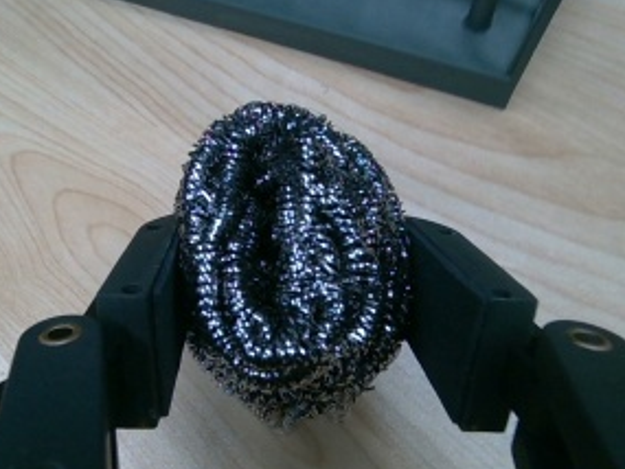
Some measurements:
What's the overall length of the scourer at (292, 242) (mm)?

61

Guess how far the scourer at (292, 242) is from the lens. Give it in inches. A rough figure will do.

3

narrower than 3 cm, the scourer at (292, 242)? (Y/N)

N

